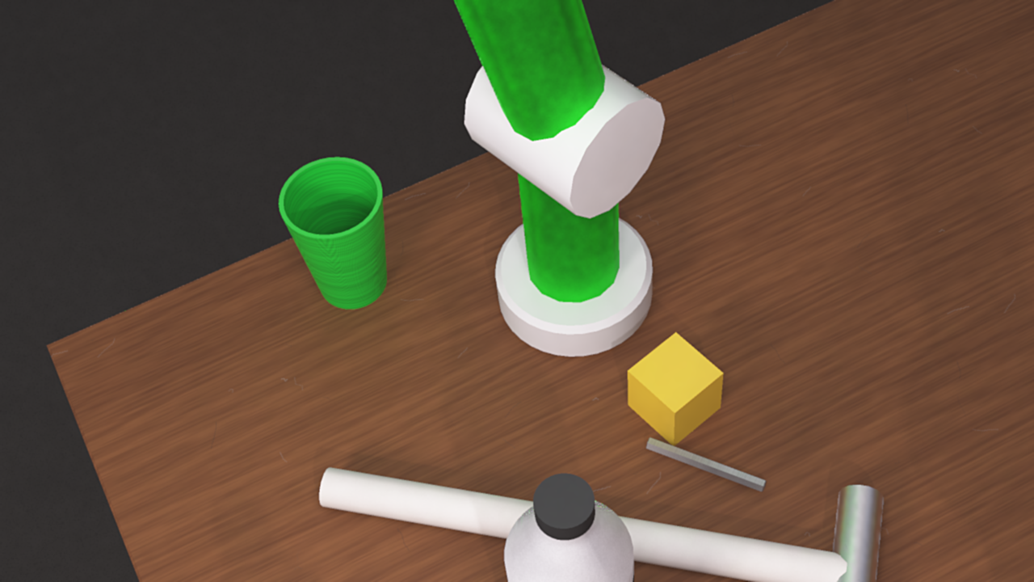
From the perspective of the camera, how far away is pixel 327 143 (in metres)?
2.15

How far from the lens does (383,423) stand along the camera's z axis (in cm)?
98.0

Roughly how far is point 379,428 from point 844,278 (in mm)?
335

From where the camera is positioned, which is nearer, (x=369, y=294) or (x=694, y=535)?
(x=694, y=535)

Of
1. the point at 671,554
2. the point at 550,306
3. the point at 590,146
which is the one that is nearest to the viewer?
the point at 590,146

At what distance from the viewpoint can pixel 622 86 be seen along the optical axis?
85.0 centimetres

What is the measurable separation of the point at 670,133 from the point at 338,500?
0.38 metres

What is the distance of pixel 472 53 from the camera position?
2.24 metres

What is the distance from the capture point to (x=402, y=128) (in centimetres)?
216.0

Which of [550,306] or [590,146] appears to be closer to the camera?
[590,146]

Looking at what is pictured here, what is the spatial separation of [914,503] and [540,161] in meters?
0.32

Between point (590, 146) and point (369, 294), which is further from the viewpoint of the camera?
point (369, 294)

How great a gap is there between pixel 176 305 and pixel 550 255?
0.28 meters

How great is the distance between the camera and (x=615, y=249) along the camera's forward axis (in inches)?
38.14

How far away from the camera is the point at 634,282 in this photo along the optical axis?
3.244 feet

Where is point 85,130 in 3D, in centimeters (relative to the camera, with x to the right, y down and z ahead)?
(-64.2, -23.9, 220.3)

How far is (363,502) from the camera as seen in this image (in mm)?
924

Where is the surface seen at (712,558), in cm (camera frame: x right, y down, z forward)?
(11.7, 16.0, 88.4)

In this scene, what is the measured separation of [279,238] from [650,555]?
4.133 feet

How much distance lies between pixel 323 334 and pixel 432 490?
16.2 cm

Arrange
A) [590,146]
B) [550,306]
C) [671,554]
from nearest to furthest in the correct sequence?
1. [590,146]
2. [671,554]
3. [550,306]

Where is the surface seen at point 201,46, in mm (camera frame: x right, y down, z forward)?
(-487, -378, 2288)

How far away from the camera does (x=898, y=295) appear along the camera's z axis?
1.01m
